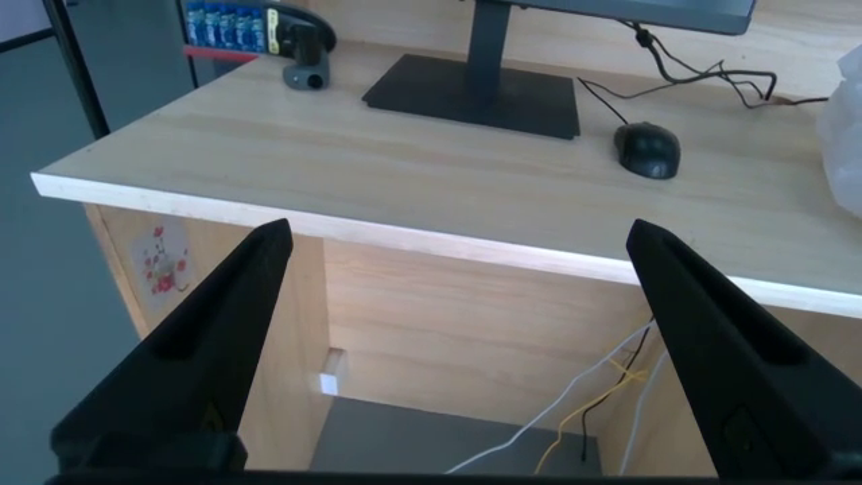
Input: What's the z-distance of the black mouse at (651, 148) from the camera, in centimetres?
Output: 37.0 centimetres.
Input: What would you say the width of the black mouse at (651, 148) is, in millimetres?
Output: 56 millimetres.
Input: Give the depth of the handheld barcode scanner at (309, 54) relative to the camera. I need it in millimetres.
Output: 465 millimetres.
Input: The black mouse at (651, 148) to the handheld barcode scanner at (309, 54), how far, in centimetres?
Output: 35.6 centimetres.
